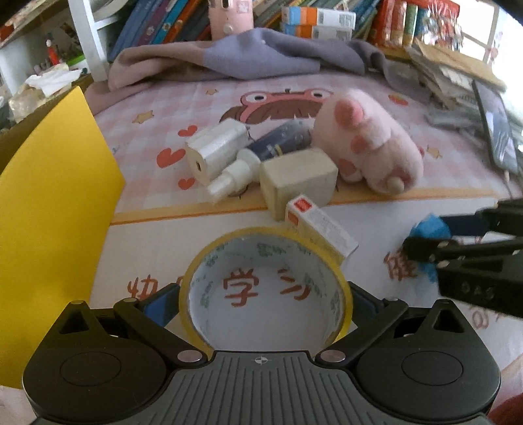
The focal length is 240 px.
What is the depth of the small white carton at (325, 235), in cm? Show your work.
Actual span ~ 5.3 cm
Endpoints: (287, 203), (349, 255)
Span in pixels = sqrt((349 - 287)**2 + (255 - 203)**2) = 81 px
Distance = focal length * actual span / span in pixels = 240 * 5.3 / 81 = 15.7 cm
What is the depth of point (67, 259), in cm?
13.4
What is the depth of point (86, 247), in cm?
15.9
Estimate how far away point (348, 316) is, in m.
0.107
